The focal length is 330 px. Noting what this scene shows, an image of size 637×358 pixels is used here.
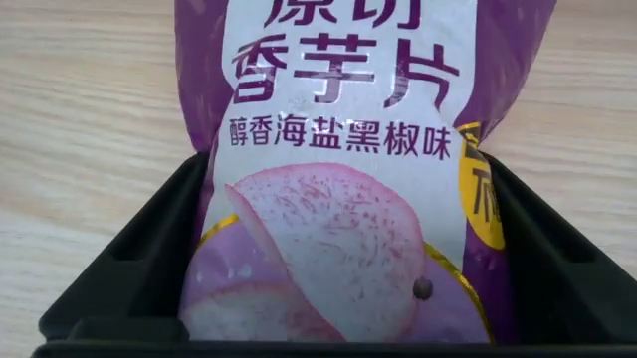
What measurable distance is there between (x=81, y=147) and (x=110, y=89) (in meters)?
0.033

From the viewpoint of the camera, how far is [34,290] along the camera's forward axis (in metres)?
0.132

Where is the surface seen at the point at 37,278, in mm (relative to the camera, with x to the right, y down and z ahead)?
(-115, 42, 134)

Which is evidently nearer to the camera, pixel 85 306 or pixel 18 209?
pixel 85 306

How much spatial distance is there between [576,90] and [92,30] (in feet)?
0.833

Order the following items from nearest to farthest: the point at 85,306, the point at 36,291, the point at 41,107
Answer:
the point at 85,306
the point at 36,291
the point at 41,107

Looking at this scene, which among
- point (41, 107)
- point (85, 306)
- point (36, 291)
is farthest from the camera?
point (41, 107)

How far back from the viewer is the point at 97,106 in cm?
16.2

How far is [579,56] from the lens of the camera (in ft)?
0.527

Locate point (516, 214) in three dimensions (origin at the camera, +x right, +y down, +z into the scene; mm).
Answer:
(55, 10, 89)

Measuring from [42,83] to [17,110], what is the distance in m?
0.018

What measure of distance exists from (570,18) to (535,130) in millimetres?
73

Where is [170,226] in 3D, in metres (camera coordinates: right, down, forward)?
(-0.038, 0.012, 0.084)

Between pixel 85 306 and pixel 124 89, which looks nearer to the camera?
pixel 85 306

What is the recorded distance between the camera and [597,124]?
14.6cm

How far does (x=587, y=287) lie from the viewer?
0.222ft

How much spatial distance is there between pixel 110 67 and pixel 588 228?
9.29 inches

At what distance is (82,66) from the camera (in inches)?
6.79

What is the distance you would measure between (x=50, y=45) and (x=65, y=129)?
0.059 m

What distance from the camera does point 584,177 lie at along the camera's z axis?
0.454 feet

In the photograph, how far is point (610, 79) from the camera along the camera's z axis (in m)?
0.154

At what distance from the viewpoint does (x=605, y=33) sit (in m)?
0.163

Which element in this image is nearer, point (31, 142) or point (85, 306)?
point (85, 306)
